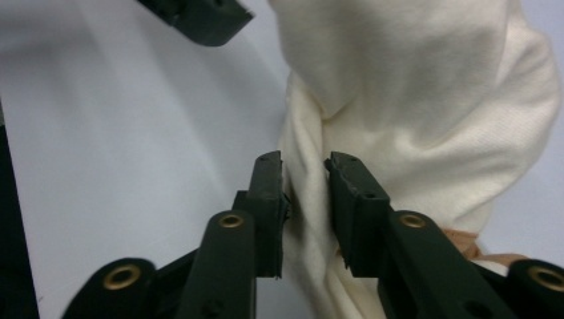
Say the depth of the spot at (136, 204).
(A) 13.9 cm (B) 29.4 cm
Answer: A
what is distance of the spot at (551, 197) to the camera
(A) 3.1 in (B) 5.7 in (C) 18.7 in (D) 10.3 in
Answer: B
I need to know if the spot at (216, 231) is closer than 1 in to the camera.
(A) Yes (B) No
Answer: B
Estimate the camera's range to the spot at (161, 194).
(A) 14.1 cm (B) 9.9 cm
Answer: A
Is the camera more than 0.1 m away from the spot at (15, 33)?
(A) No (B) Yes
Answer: B
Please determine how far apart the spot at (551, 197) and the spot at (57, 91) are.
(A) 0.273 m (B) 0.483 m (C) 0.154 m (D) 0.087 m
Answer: A
